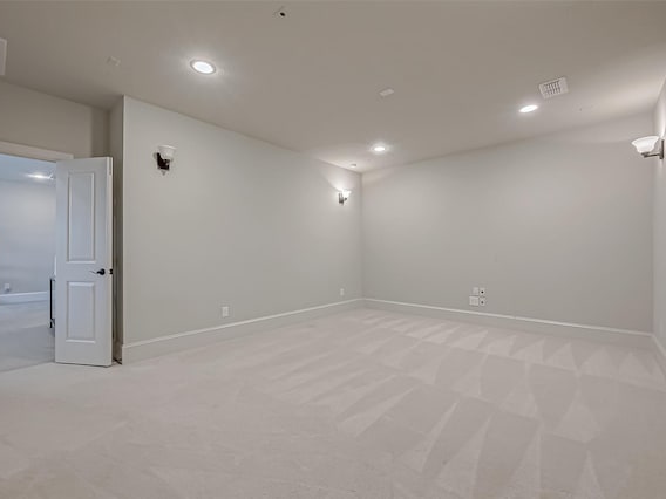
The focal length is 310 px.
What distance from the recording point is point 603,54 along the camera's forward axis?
2.61 meters

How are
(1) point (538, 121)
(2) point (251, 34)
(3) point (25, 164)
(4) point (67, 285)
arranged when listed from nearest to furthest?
(2) point (251, 34) < (4) point (67, 285) < (1) point (538, 121) < (3) point (25, 164)

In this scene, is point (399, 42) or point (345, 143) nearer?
point (399, 42)

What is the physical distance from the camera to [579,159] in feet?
13.4

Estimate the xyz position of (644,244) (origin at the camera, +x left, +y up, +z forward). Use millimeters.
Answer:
(-3694, 62, 3715)

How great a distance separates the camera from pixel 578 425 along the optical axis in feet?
6.82

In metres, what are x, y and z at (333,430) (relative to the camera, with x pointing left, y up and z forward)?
(0.00, -1.18, 2.00)

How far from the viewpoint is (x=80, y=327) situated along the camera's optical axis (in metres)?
3.22

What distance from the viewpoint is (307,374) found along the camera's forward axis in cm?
293

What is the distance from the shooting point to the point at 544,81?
3009 mm

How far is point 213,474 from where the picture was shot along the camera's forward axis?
1598mm

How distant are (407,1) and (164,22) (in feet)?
5.60

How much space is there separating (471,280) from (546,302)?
1.03 meters

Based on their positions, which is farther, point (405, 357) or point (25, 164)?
point (25, 164)

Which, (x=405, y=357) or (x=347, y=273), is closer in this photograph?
(x=405, y=357)

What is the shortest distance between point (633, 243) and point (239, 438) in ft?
15.6

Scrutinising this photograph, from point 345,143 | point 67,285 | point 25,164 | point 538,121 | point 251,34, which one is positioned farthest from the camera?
point 25,164

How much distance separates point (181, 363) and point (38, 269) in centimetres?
713

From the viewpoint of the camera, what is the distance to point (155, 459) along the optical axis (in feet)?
5.63

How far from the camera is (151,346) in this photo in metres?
3.39

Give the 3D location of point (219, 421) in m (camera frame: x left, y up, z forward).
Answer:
(0.78, -1.19, 2.11)

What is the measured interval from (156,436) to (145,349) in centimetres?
170

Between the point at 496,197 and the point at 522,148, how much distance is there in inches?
30.0
